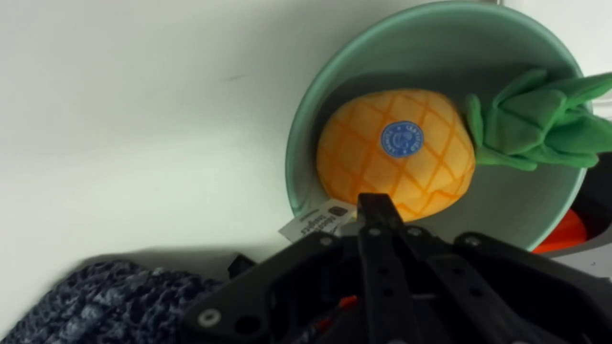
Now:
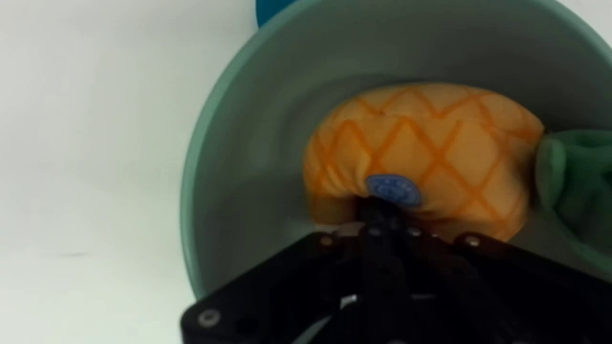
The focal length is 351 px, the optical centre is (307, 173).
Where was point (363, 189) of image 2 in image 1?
moved
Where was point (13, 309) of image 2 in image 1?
[204, 129]
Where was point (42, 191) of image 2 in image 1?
[197, 30]
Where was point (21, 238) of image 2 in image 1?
[192, 72]
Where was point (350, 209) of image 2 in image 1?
moved
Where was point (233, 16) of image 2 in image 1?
out of view
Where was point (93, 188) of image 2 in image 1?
[236, 18]
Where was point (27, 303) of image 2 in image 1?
[212, 122]
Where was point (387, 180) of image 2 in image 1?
moved
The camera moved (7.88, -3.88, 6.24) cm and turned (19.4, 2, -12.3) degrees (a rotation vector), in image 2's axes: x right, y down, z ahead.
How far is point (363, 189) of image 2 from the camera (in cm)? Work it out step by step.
Match in image 1: it moved, so can't triangulate
Estimated depth ≈ 15.1 cm
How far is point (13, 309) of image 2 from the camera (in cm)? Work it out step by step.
Match in image 1: (204, 129)
Lens distortion: small
Corrected for the turn = (204, 129) rotated by (-19.4, -2, 12.3) degrees = (189, 226)
Shift in x = 189 - 13 = 176 px
Pixels from centre = 189 - 307 = -118 px
Depth = (focal length · move right - pixels from centre · move ahead) / shift = (351 · 7.88 - (-118) · 6.24) / 176 = (2765.88 - (-736.32)) / 176 = 3502.2 / 176 = 19.9 cm
